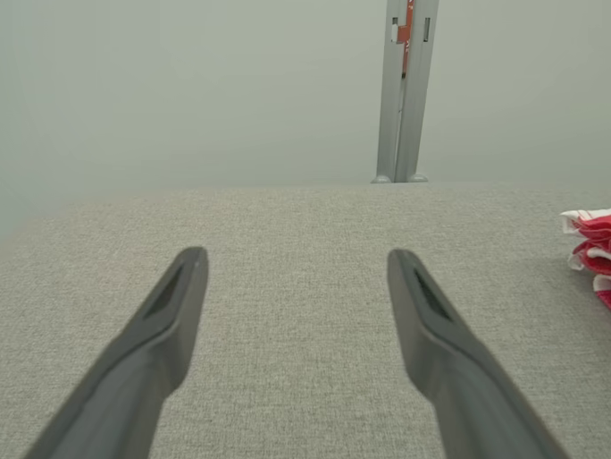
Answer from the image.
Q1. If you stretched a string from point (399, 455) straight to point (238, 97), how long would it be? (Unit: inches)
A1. Estimated: 24.8 inches.

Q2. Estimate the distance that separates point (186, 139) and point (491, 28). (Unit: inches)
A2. Looks like 20.5 inches.

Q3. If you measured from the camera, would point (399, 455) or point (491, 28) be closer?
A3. Point (399, 455) is nearer.

